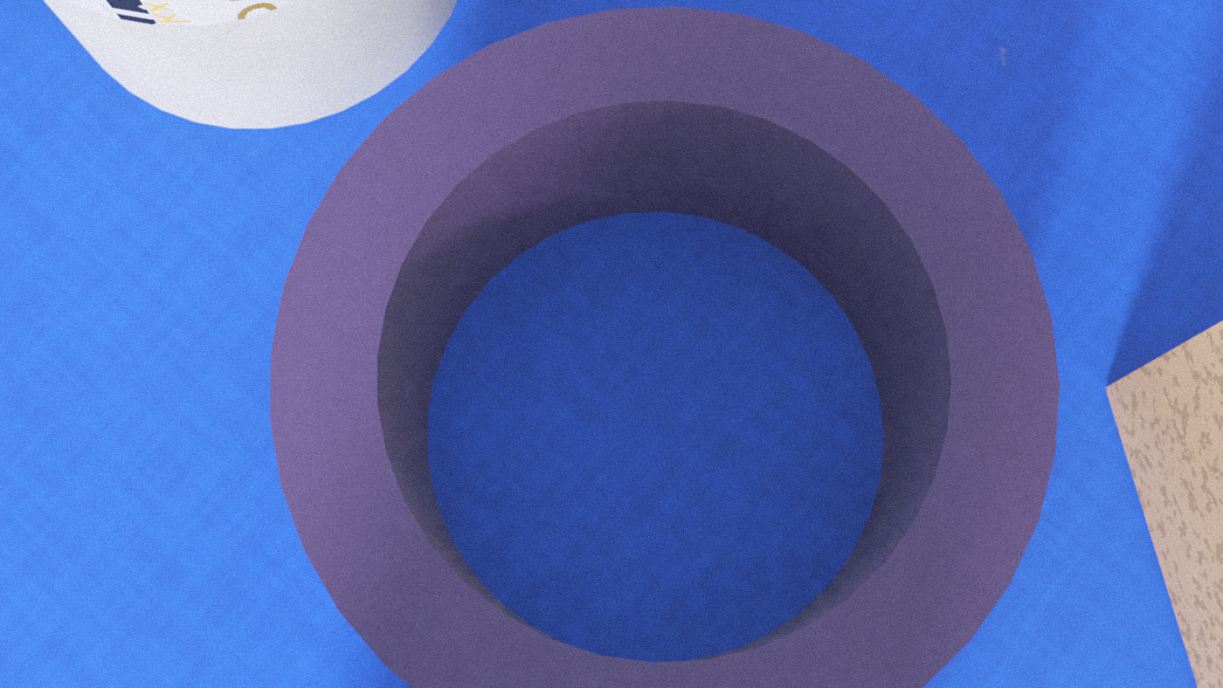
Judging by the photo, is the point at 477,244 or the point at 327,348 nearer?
the point at 327,348

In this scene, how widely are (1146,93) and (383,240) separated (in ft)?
0.46

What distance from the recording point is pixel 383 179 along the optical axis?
7.39 inches

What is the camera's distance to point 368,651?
0.22 m

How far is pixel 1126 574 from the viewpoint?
0.22 metres

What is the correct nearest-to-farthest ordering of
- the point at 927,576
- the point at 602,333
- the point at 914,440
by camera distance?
1. the point at 927,576
2. the point at 914,440
3. the point at 602,333

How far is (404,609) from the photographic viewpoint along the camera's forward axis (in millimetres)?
174

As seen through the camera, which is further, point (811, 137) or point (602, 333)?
point (602, 333)

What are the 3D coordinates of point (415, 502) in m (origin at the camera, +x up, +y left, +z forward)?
(-0.022, 0.027, 0.191)

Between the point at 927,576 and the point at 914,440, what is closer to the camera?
the point at 927,576

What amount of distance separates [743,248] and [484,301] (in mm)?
45

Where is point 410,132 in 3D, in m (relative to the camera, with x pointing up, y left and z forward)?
(0.029, 0.028, 0.189)

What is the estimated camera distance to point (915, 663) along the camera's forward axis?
0.566 ft

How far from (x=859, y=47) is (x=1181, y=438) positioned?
0.09 metres

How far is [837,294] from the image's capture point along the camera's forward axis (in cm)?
23.0

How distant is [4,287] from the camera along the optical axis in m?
0.23

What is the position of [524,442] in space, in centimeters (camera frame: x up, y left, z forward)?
(-1.6, 1.4, 22.8)

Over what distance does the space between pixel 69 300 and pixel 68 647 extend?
0.190ft

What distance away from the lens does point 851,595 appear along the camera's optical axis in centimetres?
17.4

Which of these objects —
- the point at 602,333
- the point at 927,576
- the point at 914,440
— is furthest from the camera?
the point at 602,333

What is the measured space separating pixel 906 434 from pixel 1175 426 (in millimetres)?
40

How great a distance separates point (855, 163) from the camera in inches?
7.39

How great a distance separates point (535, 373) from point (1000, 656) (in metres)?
0.09
